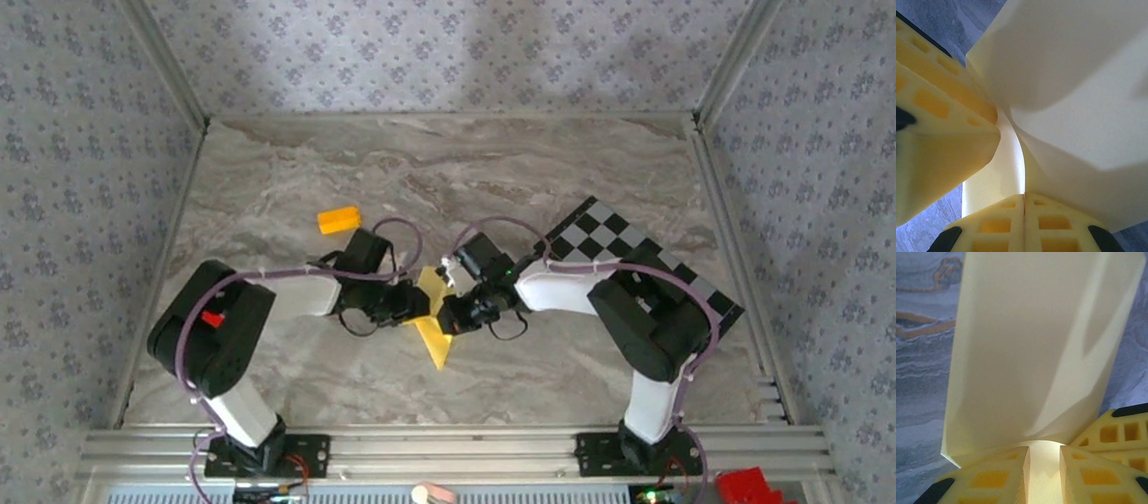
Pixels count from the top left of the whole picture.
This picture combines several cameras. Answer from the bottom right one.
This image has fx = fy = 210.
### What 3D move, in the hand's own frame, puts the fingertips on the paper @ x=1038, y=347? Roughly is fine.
Left 0cm, up 5cm, forward 2cm.

